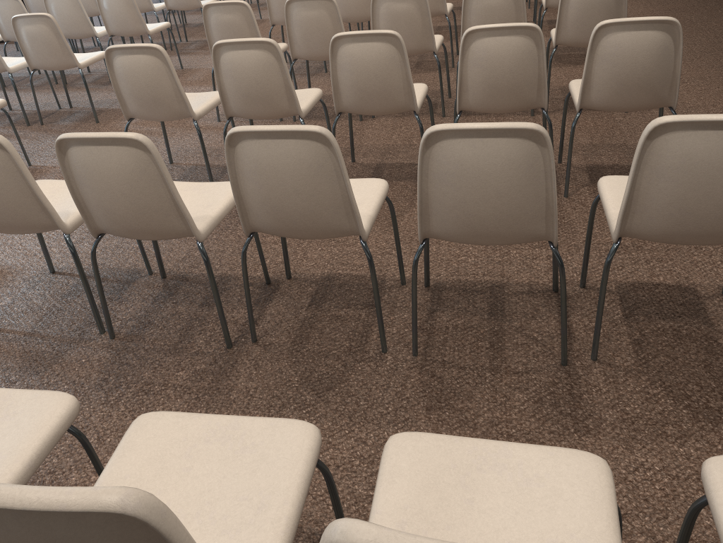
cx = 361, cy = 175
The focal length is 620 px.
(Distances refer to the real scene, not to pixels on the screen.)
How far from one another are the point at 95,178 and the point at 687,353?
2050 mm

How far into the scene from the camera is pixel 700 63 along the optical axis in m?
4.83

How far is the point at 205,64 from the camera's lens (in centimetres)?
638

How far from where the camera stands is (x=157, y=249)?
8.99ft

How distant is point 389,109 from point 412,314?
4.29 ft

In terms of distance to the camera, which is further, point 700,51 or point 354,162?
point 700,51

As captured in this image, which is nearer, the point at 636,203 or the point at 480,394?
the point at 636,203

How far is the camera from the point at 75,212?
2.43 meters

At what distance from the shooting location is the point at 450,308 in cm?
241

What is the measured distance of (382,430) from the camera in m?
1.91

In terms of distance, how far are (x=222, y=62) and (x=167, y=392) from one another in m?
1.65

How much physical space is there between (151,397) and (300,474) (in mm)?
1091

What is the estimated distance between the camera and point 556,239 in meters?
1.91

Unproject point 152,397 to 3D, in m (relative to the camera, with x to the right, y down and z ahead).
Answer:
(-0.72, 0.76, 2.13)

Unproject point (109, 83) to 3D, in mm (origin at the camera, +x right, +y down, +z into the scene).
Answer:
(-2476, -911, 6086)

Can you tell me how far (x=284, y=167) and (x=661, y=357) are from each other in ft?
4.60

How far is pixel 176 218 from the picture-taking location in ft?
6.97

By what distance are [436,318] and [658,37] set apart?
60.1 inches

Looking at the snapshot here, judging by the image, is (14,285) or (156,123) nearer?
(14,285)

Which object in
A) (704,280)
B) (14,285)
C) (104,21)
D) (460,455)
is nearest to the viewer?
(460,455)

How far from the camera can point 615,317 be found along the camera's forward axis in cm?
227

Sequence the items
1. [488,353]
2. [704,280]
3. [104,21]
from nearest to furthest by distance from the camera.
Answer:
[488,353]
[704,280]
[104,21]

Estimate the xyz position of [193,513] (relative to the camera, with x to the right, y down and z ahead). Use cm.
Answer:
(-33, 66, 121)
